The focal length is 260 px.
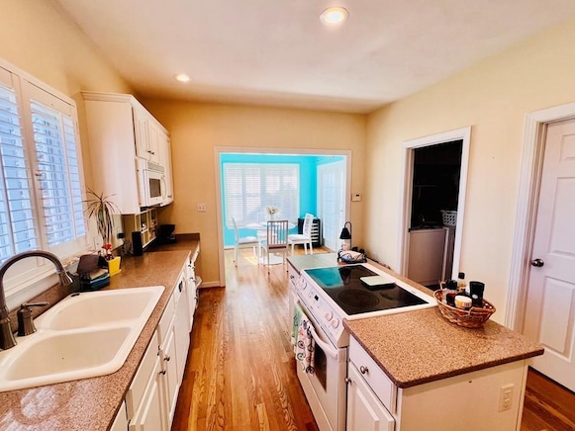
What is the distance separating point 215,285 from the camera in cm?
385

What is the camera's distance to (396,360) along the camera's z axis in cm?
96

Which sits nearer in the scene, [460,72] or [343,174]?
[460,72]

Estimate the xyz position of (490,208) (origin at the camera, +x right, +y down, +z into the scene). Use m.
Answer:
(1.80, -0.07, 2.31)

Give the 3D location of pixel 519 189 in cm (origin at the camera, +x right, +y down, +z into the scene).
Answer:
(183, -21, 206)

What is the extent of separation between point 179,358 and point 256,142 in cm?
272

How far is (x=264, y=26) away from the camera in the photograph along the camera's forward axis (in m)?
1.84

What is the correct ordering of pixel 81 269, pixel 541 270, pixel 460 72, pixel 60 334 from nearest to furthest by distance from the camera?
pixel 60 334 < pixel 81 269 < pixel 541 270 < pixel 460 72

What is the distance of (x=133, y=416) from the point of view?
97 cm

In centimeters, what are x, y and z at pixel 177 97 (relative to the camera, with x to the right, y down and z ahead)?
(-134, -144, 326)

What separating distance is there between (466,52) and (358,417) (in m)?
2.75

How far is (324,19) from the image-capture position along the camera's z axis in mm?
1743

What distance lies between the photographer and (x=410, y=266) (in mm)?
3591

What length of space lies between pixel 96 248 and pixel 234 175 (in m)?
4.53

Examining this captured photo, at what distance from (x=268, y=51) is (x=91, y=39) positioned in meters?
1.32

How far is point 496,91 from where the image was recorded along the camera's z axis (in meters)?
2.23

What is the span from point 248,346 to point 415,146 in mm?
2890

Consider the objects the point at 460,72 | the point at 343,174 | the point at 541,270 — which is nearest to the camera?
the point at 541,270

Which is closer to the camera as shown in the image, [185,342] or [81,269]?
[81,269]

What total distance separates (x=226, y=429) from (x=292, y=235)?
152 inches

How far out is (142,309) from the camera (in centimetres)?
161

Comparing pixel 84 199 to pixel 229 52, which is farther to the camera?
pixel 229 52

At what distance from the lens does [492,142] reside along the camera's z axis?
7.49 ft
